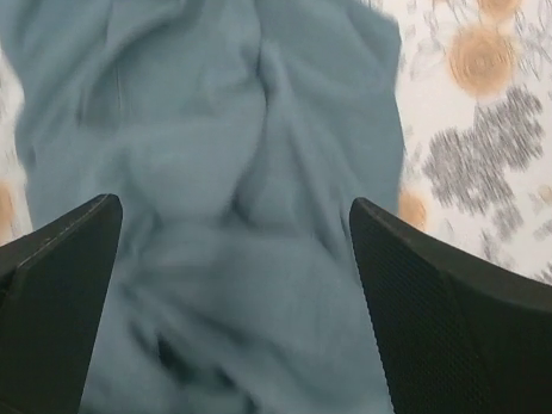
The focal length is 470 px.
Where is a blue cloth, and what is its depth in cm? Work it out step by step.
Position in the image: (206, 85)
Endpoints: (18, 150), (401, 137)
Size in the image = √((401 − 18)² + (150 − 137)²) = 383 px
Real size ≈ 22.6 cm
Distance from the camera = focal length × real size ÷ size in the image = 470 × 22.6 ÷ 383 = 27.7 cm
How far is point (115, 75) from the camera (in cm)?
27.7
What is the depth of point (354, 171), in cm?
27.0
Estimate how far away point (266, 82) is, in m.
0.276
